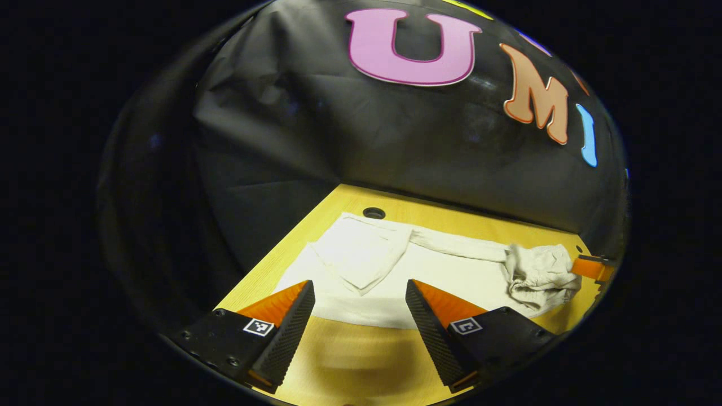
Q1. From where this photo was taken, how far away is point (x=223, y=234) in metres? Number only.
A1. 0.485

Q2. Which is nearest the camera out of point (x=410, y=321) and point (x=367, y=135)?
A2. point (x=410, y=321)

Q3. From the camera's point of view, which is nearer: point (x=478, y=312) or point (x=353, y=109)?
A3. point (x=478, y=312)

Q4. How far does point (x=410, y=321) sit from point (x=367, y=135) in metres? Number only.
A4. 0.421

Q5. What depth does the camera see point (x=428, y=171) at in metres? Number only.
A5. 0.419

